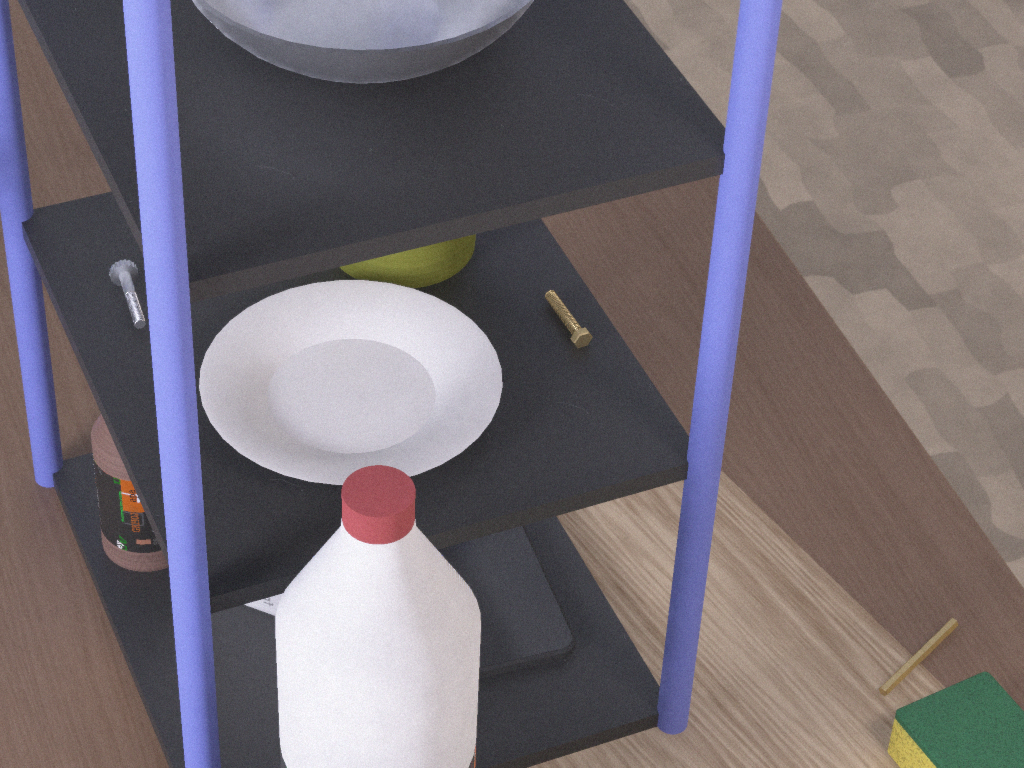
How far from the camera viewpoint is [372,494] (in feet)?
3.342

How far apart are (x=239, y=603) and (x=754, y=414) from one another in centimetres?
47.3

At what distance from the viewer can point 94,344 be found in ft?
4.098

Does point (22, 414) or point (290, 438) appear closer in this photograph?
point (290, 438)

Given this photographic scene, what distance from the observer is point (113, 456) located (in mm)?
1335

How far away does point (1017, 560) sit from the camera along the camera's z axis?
2349 mm

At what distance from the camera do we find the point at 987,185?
9.081 ft

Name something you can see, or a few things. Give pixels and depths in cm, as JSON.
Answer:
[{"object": "bolt", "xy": [125, 279], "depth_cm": 127.1}]

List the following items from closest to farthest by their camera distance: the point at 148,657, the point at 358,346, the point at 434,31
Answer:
the point at 434,31, the point at 358,346, the point at 148,657

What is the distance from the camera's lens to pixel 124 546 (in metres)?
1.378

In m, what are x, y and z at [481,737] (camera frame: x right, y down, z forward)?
(-0.016, 0.185, 1.312)

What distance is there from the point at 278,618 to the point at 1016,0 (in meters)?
2.169

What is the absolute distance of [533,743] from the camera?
1311 millimetres

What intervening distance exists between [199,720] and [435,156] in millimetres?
295

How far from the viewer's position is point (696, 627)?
1278mm

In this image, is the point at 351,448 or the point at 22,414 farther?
the point at 22,414

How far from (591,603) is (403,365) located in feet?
0.714

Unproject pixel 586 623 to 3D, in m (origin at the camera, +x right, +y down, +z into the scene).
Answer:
(0.041, 0.131, 1.374)
